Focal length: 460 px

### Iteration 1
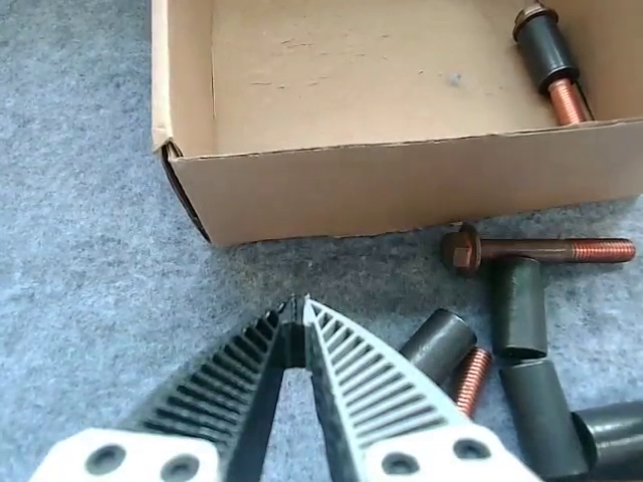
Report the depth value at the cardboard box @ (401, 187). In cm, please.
Maybe 14.7 centimetres.
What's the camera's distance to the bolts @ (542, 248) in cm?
17.2 centimetres or so.
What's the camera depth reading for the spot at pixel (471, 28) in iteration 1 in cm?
Roughly 22.4 centimetres from the viewpoint.

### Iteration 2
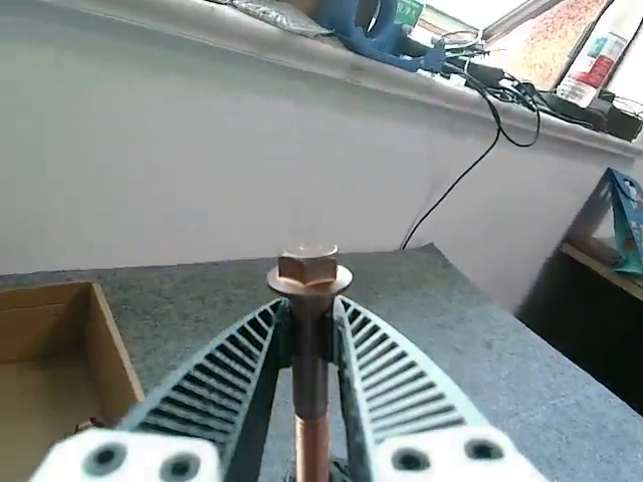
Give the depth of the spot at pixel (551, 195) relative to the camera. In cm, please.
Estimated at 90.7 centimetres.
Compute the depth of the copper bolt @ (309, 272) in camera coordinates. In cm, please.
The depth is 12.2 centimetres.
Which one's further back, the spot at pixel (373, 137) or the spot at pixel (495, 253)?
The spot at pixel (495, 253), by depth.
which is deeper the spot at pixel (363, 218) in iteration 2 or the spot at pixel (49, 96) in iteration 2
The spot at pixel (363, 218) in iteration 2, I'd say.
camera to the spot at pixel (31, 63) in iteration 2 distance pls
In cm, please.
It's roughly 33.5 centimetres from the lens.
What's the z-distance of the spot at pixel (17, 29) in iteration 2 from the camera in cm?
Its depth is about 31.9 centimetres.
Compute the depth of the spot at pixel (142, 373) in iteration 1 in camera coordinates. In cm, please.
15.7 centimetres from the camera.
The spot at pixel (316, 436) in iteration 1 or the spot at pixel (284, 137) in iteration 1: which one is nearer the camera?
The spot at pixel (316, 436) in iteration 1 is in front.
